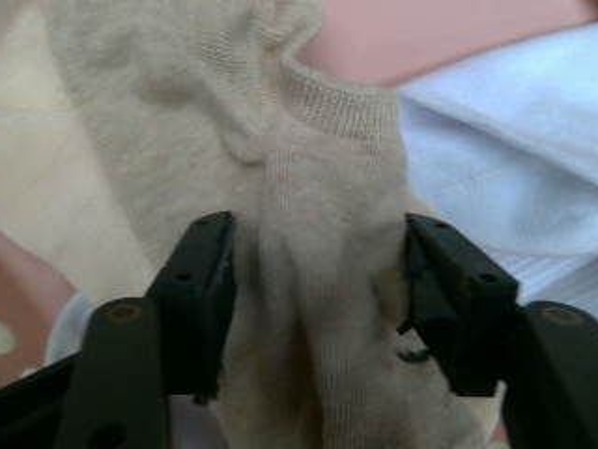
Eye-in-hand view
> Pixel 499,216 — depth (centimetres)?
11.0 cm
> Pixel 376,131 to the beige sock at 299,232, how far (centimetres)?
2.8 cm
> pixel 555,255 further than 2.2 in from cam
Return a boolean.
true
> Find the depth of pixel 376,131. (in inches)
3.4 in
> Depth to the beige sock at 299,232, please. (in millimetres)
82 mm
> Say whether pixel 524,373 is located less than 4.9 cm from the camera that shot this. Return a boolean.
false
